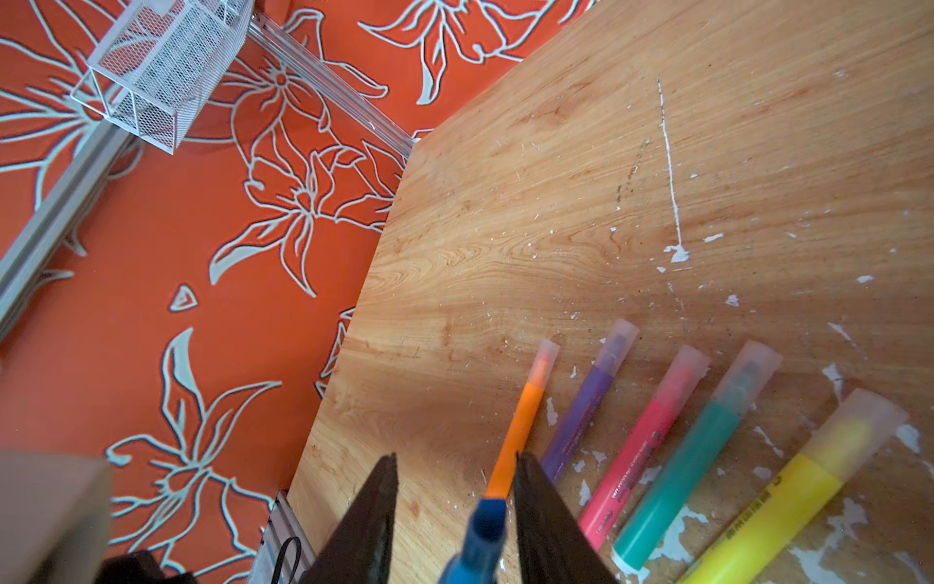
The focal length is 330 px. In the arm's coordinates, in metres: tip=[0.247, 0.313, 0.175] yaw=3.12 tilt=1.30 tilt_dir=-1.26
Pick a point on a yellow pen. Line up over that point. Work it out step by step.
Yellow pen: at (721, 562)
Where the gripper would land: (669, 509)
Error right in the picture ≈ 0.015 m
Error up in the picture ≈ -0.021 m
Picture right, in the arm's axes = (cos(yaw), sin(yaw)) = (cos(3.12), sin(3.12)) = (-1.000, 0.022)
Picture up, in the arm's axes = (-sin(yaw), cos(yaw)) = (-0.022, -1.000)
Move = error right × picture right + error up × picture up = 0.015 × (-1.000, 0.022) + (-0.021) × (-0.022, -1.000) = (-0.015, 0.021) m
Goal = tip + move = (0.247, 0.313) + (-0.015, 0.021) = (0.232, 0.334) m
Length of the move = √((-0.015)² + 0.021²) = 0.026 m
Already lined up (within 0.02 m)? 0.026 ≥ 0.02, so no
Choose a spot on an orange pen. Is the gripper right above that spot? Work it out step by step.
Orange pen: at (546, 359)
Where the gripper would land: (669, 509)
Error right in the picture ≈ -0.053 m
Error up in the picture ≈ 0.099 m
Picture right, in the arm's axes = (cos(yaw), sin(yaw)) = (cos(3.12), sin(3.12)) = (-1.000, 0.022)
Picture up, in the arm's axes = (-sin(yaw), cos(yaw)) = (-0.022, -1.000)
Move = error right × picture right + error up × picture up = -0.053 × (-1.000, 0.022) + 0.099 × (-0.022, -1.000) = (0.051, -0.100) m
Goal = tip + move = (0.247, 0.313) + (0.051, -0.100) = (0.298, 0.213) m
Length of the move = √(0.051² + (-0.100)²) = 0.112 m
Lined up (within 0.02 m)? 0.112 ≥ 0.02, so no
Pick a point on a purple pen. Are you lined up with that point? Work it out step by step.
Purple pen: at (565, 441)
Where the gripper would land: (669, 509)
Error right in the picture ≈ -0.051 m
Error up in the picture ≈ 0.041 m
Picture right, in the arm's axes = (cos(yaw), sin(yaw)) = (cos(3.12), sin(3.12)) = (-1.000, 0.022)
Picture up, in the arm's axes = (-sin(yaw), cos(yaw)) = (-0.022, -1.000)
Move = error right × picture right + error up × picture up = -0.051 × (-1.000, 0.022) + 0.041 × (-0.022, -1.000) = (0.050, -0.042) m
Goal = tip + move = (0.247, 0.313) + (0.050, -0.042) = (0.297, 0.271) m
Length of the move = √(0.050² + (-0.042)²) = 0.065 m
Lined up (within 0.02 m)? 0.065 ≥ 0.02, so no
